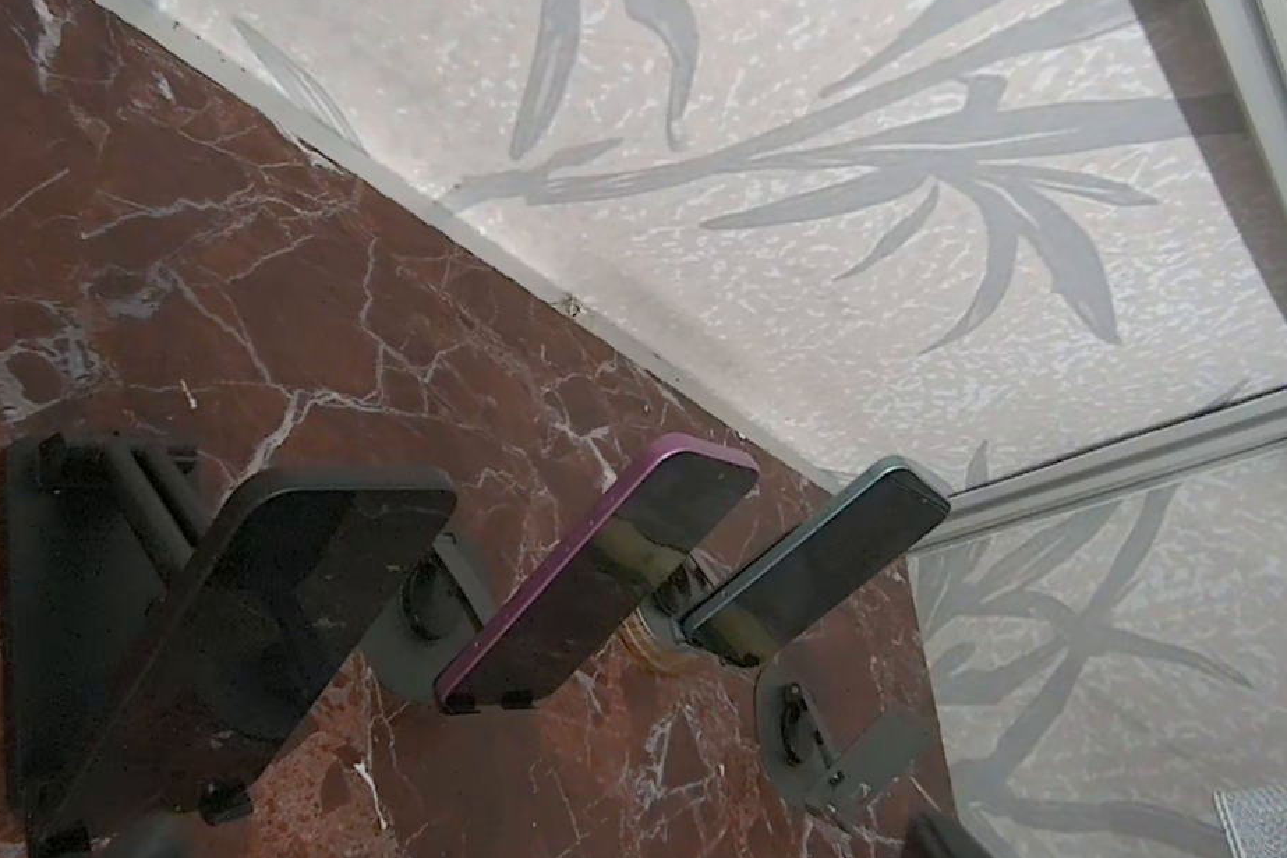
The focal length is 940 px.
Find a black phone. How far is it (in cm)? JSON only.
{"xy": [890, 508], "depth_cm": 48.1}
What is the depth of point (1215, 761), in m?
0.720
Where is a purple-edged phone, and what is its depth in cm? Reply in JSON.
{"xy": [685, 480], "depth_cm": 35.2}
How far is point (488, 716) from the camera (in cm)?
44.2
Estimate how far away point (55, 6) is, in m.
0.407
